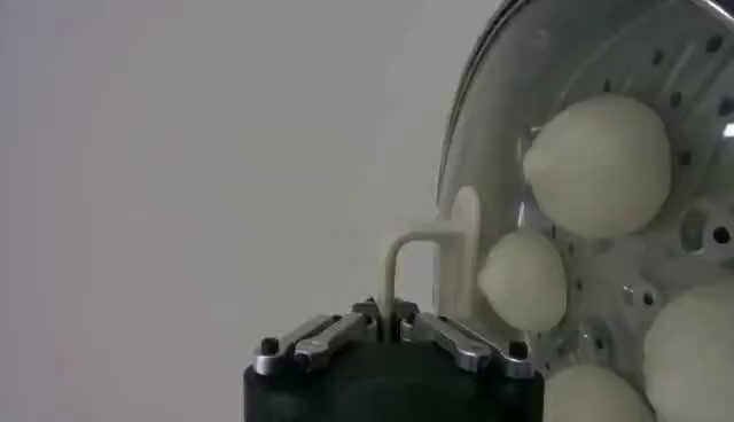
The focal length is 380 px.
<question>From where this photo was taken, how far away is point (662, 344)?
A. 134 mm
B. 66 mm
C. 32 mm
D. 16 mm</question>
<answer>A</answer>
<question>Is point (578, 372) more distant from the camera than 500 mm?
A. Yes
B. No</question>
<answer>B</answer>
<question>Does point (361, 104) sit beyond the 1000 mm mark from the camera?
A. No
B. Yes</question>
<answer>A</answer>
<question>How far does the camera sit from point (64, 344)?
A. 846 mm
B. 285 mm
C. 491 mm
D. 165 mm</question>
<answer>C</answer>
